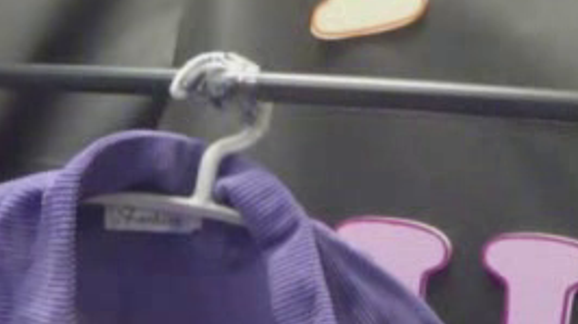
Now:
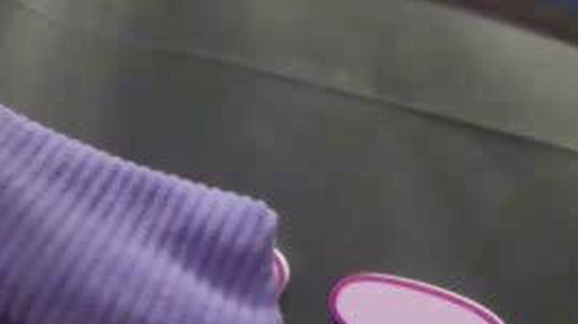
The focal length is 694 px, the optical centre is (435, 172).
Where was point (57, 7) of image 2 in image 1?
hidden
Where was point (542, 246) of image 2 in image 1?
out of view
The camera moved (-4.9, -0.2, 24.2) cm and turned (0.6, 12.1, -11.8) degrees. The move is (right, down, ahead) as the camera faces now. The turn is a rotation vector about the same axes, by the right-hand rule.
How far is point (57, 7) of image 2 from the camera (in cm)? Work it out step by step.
In image 1: hidden, so can't triangulate
Depth by eye ~ 60.3 cm
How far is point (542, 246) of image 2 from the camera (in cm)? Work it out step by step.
In image 1: out of view, so can't triangulate
Depth by eye ~ 46.1 cm
